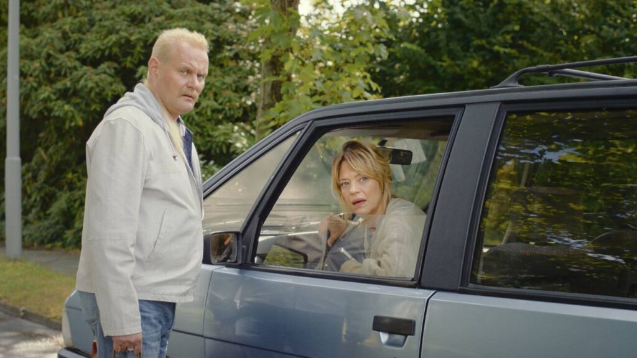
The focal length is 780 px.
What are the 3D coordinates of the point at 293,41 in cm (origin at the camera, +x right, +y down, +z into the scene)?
(-23, -127, 720)

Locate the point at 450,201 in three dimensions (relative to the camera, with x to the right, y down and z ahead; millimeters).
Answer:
(401, 67, 2361)

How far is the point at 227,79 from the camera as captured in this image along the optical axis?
41.9 ft

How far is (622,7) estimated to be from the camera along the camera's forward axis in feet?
36.2

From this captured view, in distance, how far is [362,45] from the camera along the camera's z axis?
7734 mm

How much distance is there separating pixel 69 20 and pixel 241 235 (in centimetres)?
1208

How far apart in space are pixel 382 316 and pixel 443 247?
0.29 meters

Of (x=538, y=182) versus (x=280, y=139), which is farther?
(x=280, y=139)

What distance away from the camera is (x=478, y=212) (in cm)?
231

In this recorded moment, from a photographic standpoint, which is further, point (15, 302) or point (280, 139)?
point (15, 302)

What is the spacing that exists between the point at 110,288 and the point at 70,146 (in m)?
13.5

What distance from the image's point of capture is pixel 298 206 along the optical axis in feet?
10.1

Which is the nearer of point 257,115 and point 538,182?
point 538,182

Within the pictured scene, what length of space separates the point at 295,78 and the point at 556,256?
552cm

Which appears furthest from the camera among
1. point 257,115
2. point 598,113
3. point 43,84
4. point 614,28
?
point 43,84

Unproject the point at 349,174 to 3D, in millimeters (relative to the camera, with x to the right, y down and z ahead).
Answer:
(121, -18, 3064)

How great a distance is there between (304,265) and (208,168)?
26.7ft

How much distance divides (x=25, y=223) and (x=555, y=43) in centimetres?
1095

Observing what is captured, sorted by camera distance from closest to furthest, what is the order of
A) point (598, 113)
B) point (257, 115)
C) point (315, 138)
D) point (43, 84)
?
point (598, 113)
point (315, 138)
point (257, 115)
point (43, 84)

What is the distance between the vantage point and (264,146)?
3127 mm

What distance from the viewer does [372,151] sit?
307 centimetres

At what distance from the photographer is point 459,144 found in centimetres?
241

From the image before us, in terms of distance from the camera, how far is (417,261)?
8.00 ft
